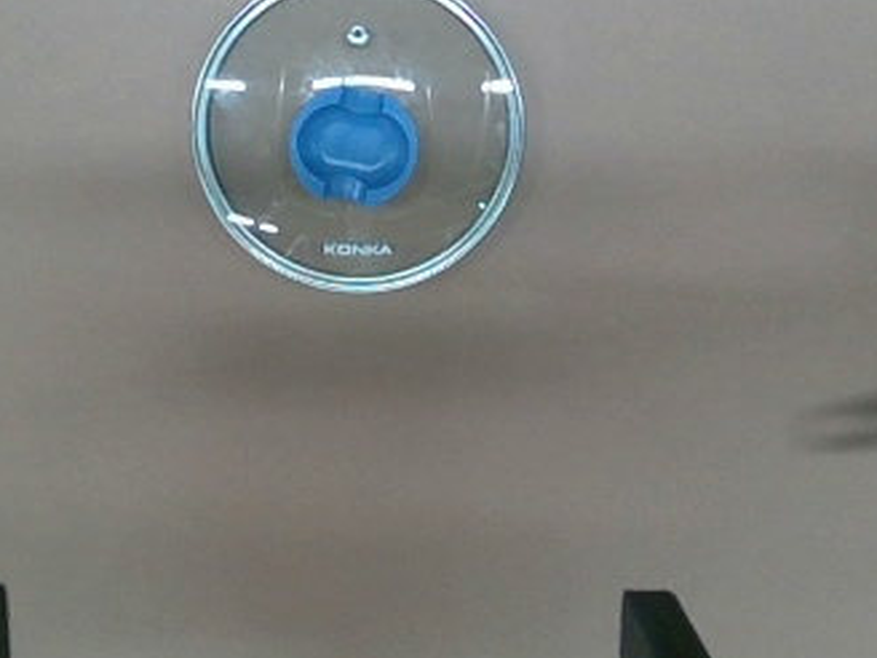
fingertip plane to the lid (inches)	13.0
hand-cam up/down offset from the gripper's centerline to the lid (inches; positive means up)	3.0
